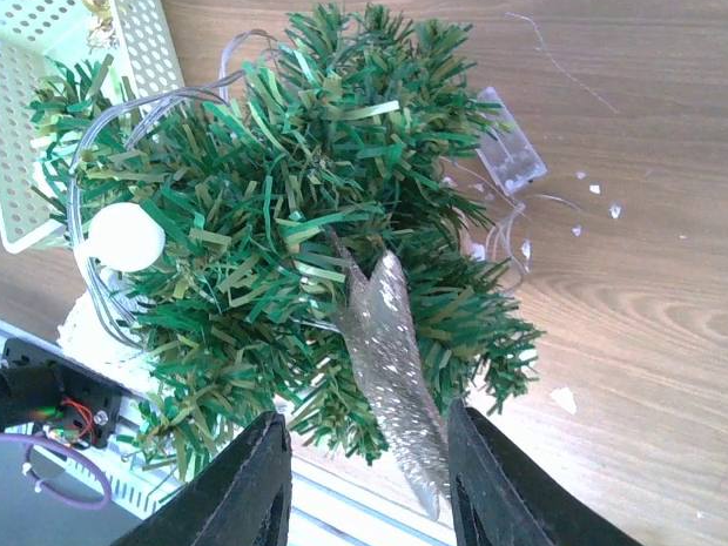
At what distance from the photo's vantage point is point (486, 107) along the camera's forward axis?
0.160 m

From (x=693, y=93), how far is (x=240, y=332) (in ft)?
1.095

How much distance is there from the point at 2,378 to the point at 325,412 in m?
0.446

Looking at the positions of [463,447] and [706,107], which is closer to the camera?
[463,447]

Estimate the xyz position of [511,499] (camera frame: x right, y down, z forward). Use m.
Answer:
(0.020, 0.031, 0.062)

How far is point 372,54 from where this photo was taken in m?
0.152

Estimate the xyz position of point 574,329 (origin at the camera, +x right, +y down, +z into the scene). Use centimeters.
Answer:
(14.8, 4.0, 32.0)

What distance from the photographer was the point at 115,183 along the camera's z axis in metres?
0.113

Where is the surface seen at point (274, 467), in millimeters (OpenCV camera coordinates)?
(-17, 38, 88)

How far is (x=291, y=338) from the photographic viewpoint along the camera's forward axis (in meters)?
0.143

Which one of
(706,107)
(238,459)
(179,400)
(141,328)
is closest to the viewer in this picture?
(238,459)

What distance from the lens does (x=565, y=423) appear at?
0.319 meters

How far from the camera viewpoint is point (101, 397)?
0.485 m

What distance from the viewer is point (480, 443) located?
76 millimetres

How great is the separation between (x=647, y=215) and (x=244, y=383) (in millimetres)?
300

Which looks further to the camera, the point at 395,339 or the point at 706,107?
the point at 706,107

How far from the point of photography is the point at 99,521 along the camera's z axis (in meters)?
0.493

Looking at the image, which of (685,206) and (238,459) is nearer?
(238,459)

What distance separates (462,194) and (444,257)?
0.681 feet

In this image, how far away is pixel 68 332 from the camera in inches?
5.11

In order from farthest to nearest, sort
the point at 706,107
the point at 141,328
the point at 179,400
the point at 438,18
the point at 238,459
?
the point at 438,18
the point at 706,107
the point at 141,328
the point at 179,400
the point at 238,459

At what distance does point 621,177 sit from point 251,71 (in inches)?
11.24

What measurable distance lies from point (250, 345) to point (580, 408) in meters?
0.271
